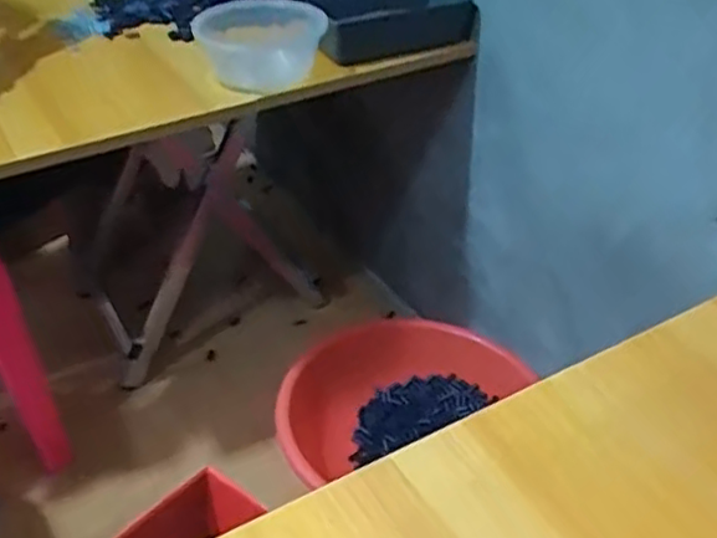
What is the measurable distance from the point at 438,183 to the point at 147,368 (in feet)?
1.746

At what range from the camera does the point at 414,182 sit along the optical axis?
1211mm

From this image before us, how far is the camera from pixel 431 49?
0.903 m

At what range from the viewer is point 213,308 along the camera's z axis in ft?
4.263

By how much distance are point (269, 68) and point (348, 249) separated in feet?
1.808

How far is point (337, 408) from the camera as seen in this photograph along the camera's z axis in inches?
43.58

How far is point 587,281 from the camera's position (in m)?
0.792

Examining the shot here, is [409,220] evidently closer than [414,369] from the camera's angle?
No

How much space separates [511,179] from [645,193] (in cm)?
26.4

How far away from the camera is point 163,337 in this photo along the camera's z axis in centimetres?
117.3

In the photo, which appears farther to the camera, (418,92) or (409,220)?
(409,220)

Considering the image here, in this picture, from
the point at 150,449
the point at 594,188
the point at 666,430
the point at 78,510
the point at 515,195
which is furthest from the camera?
the point at 150,449

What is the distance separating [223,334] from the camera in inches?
49.82

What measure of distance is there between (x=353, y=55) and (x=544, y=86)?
22.1 cm

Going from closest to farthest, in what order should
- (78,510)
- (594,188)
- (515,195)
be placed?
(594,188) < (515,195) < (78,510)

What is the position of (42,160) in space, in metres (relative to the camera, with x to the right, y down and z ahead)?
(-0.307, -0.105, 0.729)

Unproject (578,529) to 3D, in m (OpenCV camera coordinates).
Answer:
(0.114, 0.136, 0.394)

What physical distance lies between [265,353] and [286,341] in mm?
45

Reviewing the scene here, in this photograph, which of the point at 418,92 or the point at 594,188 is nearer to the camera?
the point at 594,188

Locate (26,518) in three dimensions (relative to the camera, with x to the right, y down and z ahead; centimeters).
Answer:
(-45.9, 34.5, 102.0)

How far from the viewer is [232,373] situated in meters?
1.223

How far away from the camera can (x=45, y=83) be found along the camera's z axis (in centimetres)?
83.0

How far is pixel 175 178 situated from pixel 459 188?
0.486 meters
